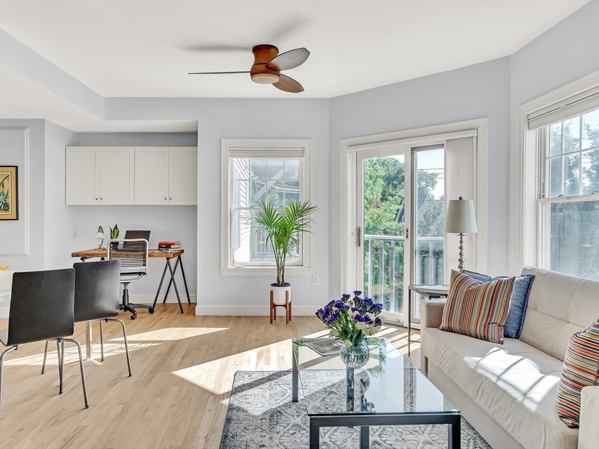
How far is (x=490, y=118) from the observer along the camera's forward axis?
3.98 meters

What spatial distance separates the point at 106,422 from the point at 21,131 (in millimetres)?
3991

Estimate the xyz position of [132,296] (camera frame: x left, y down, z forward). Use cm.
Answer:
(233, 100, 587)

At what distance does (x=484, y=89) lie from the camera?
403 centimetres

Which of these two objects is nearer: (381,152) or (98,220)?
(381,152)

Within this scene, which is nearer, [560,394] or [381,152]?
[560,394]

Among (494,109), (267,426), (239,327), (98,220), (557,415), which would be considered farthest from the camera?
(98,220)

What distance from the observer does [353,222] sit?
16.5 feet

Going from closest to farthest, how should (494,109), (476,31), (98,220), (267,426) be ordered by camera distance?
(267,426) → (476,31) → (494,109) → (98,220)

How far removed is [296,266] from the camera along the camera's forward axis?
520 cm

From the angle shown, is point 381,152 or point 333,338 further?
point 381,152

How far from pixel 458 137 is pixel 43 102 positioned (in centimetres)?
419

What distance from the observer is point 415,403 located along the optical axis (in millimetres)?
1810

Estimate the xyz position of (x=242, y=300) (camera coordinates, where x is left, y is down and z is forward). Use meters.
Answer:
(0.70, 0.94, 5.21)

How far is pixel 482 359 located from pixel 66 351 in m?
3.46

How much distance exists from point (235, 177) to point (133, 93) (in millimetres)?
1525

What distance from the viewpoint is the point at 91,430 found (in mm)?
2378

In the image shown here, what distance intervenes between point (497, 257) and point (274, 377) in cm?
231

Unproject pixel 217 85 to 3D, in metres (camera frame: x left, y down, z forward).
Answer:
(0.90, -1.52, 4.62)

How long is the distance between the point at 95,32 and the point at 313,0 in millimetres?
1733

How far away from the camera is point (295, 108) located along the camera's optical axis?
5.17 meters

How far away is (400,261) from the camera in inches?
185

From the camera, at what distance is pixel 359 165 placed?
16.4 feet
